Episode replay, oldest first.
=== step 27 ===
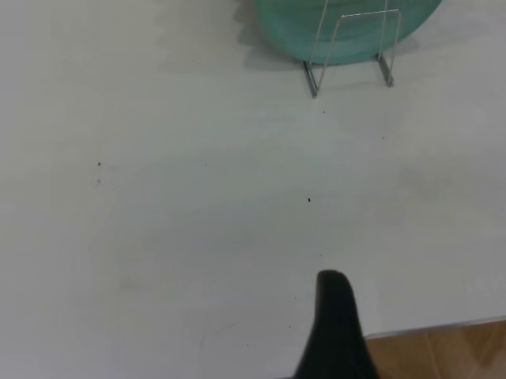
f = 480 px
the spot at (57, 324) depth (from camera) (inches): 16.7
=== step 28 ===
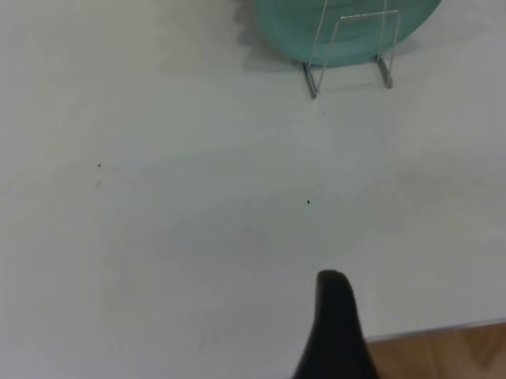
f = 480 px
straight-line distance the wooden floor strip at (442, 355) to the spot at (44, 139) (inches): 17.3
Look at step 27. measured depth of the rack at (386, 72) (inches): 21.2
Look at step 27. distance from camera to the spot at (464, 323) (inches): 16.3
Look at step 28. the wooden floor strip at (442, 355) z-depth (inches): 16.0
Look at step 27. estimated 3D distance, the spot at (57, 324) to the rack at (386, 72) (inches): 16.5
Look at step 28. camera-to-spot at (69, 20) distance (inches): 23.3
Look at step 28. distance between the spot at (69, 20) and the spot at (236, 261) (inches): 14.7
